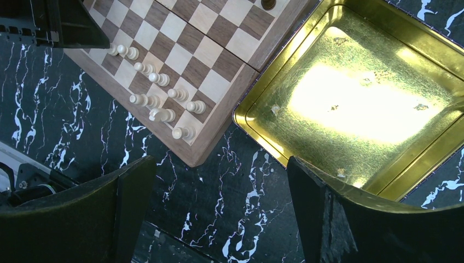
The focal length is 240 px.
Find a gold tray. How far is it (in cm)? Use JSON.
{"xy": [352, 104], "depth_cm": 25.5}
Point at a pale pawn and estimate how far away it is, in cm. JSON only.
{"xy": [195, 106], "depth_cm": 27.1}
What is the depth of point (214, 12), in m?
0.282
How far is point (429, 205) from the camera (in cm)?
23.9
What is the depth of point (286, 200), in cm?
28.7
